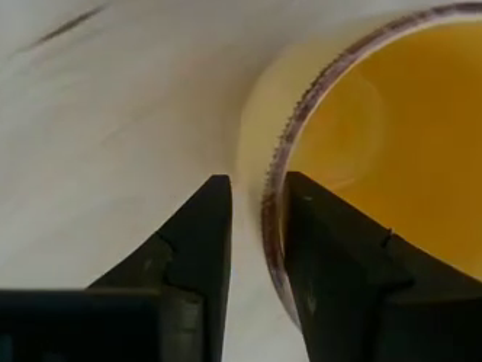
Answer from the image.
Aligning the fingers with the yellow-orange handled mug, as seen in the wrist camera, takes a vertical move of 0.002 m up.
Laterally, the yellow-orange handled mug lies away from the gripper tips by 0.075 m to the right.
